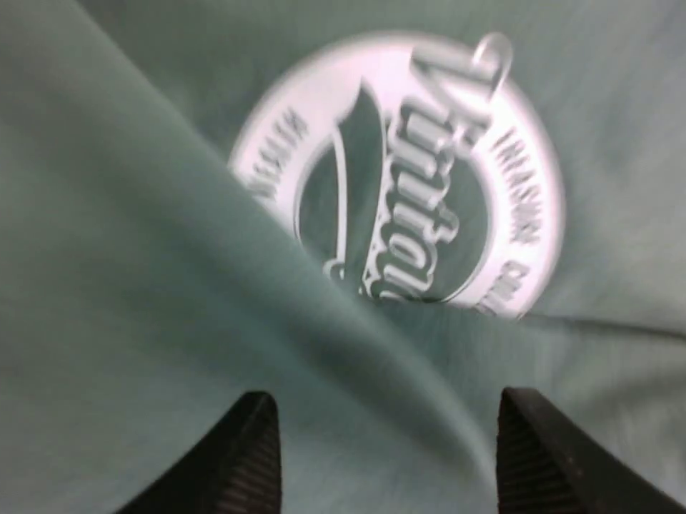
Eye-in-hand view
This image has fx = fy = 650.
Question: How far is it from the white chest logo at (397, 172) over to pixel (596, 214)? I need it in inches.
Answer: approximately 2.1 inches

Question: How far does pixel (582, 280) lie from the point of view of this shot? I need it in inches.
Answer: approximately 6.7 inches

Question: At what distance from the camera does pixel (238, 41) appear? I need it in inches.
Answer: approximately 6.1 inches

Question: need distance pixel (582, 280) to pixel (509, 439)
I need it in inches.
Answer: approximately 3.0 inches

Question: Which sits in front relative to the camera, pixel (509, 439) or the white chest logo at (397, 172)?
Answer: pixel (509, 439)

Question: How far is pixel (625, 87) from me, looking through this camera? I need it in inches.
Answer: approximately 6.3 inches

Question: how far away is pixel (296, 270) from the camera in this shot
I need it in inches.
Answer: approximately 6.5 inches

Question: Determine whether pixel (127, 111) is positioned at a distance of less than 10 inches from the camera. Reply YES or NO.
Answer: YES

